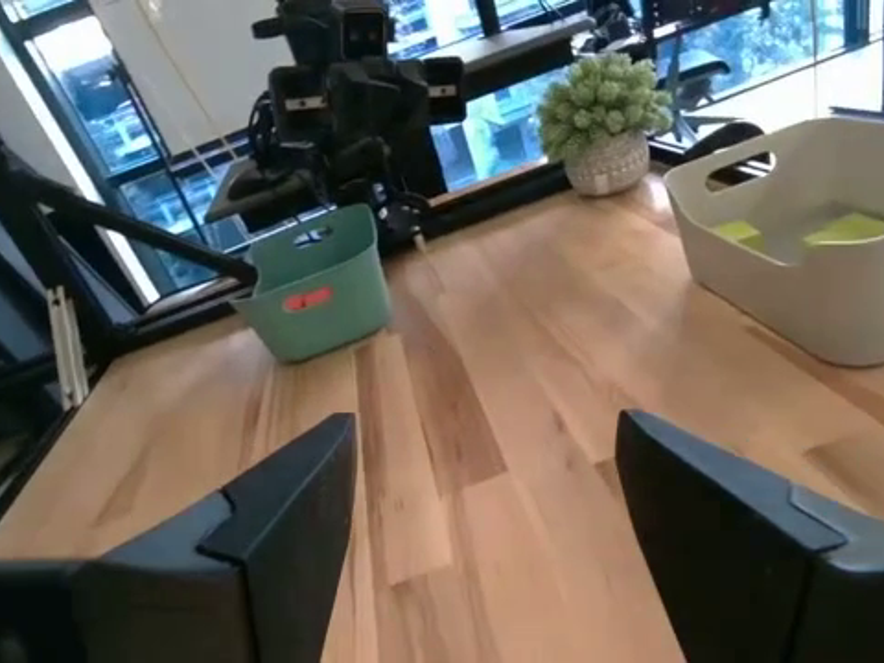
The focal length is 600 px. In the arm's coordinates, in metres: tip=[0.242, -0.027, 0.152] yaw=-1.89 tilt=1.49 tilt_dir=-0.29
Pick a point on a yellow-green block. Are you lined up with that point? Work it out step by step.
Yellow-green block: at (853, 223)
Spot straight below the gripper: below the picture
Error right in the picture ≈ 0.261 m
Error up in the picture ≈ 0.329 m
Picture right, in the arm's axes = (cos(yaw), sin(yaw)) = (cos(-1.89), sin(-1.89)) = (-0.314, -0.949)
Picture up, in the arm's axes = (-sin(yaw), cos(yaw)) = (0.949, -0.314)
Move = error right · picture right + error up · picture up = 0.261 · (-0.314, -0.949) + 0.329 · (0.949, -0.314) = (0.230, -0.351) m
Goal = tip + move = (0.242, -0.027) + (0.230, -0.351) = (0.472, -0.378) m
Distance to move = √(0.230² + (-0.351)²) = 0.420 m
Lined up (within 0.02 m)? 0.420 ≥ 0.02, so no
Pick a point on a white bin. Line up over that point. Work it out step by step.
White bin: at (870, 297)
Spot straight below the gripper: below the picture
Error right in the picture ≈ 0.185 m
Error up in the picture ≈ 0.191 m
Picture right, in the arm's axes = (cos(yaw), sin(yaw)) = (cos(-1.89), sin(-1.89)) = (-0.314, -0.949)
Picture up, in the arm's axes = (-sin(yaw), cos(yaw)) = (0.949, -0.314)
Move = error right · picture right + error up · picture up = 0.185 · (-0.314, -0.949) + 0.191 · (0.949, -0.314) = (0.123, -0.236) m
Goal = tip + move = (0.242, -0.027) + (0.123, -0.236) = (0.365, -0.263) m
Distance to move = √(0.123² + (-0.236)²) = 0.266 m
Lined up before moving (within 0.02 m)? 0.266 ≥ 0.02, so no
